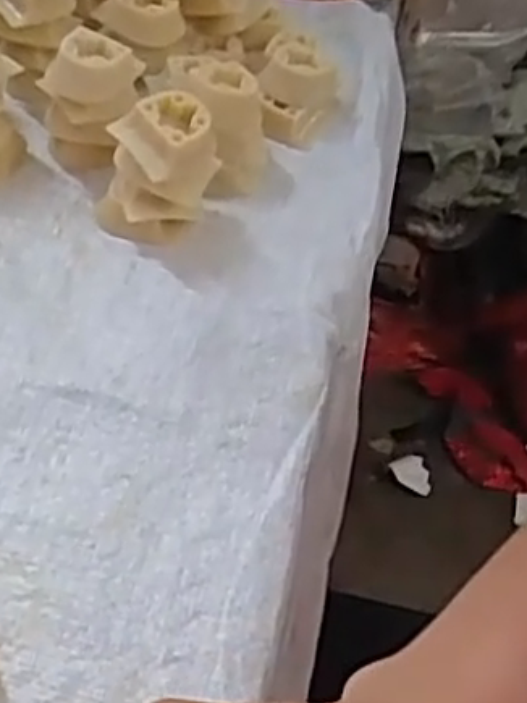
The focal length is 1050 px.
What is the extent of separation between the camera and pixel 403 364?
1.433 metres

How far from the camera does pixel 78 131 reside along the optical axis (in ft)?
1.686

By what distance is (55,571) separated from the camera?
381mm

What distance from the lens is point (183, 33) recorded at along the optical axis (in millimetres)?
583

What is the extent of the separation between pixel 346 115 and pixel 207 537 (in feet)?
0.939

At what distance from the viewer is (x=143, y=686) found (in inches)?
14.01

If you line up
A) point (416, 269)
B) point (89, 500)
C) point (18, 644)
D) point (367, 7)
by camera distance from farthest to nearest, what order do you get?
point (416, 269), point (367, 7), point (89, 500), point (18, 644)

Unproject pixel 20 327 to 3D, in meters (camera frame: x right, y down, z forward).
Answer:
(-0.107, -0.011, 0.455)

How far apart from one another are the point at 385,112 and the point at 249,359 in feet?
0.681

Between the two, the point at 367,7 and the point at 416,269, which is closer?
the point at 367,7

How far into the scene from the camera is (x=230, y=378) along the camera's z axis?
1.463 feet

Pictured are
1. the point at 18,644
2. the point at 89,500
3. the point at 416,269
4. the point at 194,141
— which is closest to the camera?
the point at 18,644

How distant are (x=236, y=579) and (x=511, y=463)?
1.018 meters

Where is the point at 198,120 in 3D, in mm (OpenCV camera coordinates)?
(-30, -106, 474)

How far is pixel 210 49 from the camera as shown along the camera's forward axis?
1.980ft

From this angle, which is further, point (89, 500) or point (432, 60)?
point (432, 60)

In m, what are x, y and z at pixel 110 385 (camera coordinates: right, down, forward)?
(-0.064, 0.014, 0.438)

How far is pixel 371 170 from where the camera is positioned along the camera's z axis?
559 mm

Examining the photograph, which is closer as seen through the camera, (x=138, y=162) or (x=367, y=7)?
(x=138, y=162)

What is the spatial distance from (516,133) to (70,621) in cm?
105.2

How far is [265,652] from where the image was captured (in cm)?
36.8

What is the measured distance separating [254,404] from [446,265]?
1080mm

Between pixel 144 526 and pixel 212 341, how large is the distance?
0.310 ft
